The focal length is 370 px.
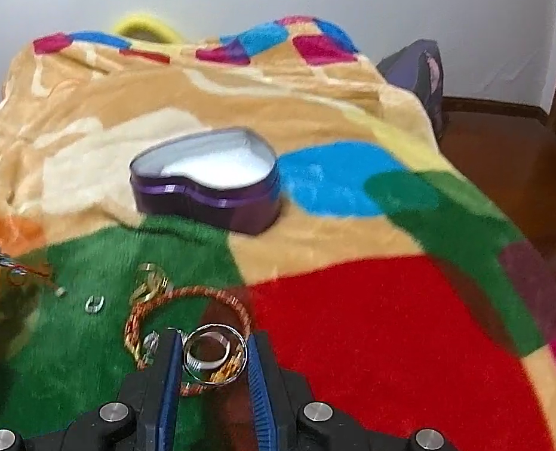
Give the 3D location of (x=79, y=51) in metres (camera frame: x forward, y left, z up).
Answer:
(0.597, 0.375, 0.359)

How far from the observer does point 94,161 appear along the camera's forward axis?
312mm

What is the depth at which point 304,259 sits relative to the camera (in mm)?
195

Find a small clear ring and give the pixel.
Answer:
[95, 305]

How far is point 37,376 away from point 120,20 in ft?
4.97

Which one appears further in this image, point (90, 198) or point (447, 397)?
point (90, 198)

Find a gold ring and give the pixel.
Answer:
[151,283]

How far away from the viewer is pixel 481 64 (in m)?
1.50

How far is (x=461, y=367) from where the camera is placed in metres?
0.15

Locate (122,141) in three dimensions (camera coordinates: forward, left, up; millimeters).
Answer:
(336, 151, 86)

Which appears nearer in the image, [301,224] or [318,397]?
[318,397]

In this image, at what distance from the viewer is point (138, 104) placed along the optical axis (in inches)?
14.37

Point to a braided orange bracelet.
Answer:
(187, 302)

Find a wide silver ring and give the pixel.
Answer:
(214, 357)

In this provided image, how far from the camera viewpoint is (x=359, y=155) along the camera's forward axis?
29.4 centimetres

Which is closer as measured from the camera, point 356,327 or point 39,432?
point 39,432

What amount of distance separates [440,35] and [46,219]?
1.72m

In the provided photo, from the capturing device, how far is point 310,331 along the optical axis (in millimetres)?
164

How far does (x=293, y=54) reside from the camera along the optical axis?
0.69 m

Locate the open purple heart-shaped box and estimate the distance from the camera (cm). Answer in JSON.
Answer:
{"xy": [208, 190], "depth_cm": 20.7}

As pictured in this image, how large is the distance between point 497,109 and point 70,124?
201.0 centimetres

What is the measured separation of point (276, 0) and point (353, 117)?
121.3 cm
